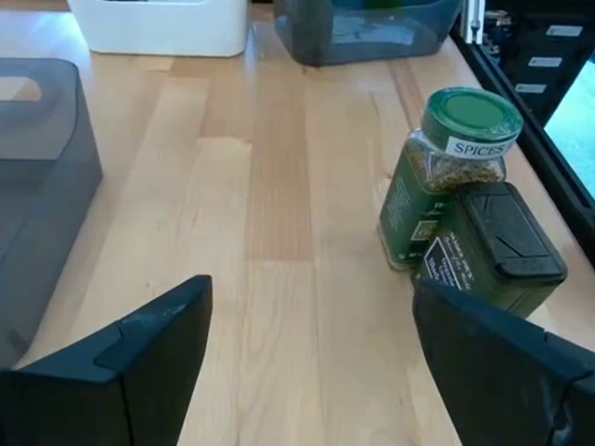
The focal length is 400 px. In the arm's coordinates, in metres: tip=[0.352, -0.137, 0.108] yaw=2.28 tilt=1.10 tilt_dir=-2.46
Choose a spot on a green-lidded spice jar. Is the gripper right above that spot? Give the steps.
Green-lidded spice jar: pixel (445, 174)
Spot straight below the gripper: (280, 433)
Gap right in the picture ≈ 0.080 m
Gap up in the picture ≈ 0.095 m
Picture right, in the arm's axes = (cos(yaw), sin(yaw)) = (cos(2.28), sin(2.28)) = (-0.651, 0.759)
Picture up, in the arm's axes = (-sin(yaw), cos(yaw)) = (-0.759, -0.651)
Move = gap right × picture right + gap up × picture up = 0.080 × (-0.651, 0.759) + 0.095 × (-0.759, -0.651) = (-0.124, -0.001) m
Goal = tip + move = (0.352, -0.137) + (-0.124, -0.001) = (0.228, -0.138) m
Distance to move = √((-0.124)² + (-0.001)²) = 0.124 m
Lined up (within 0.02 m)? 0.124 ≥ 0.02, so no
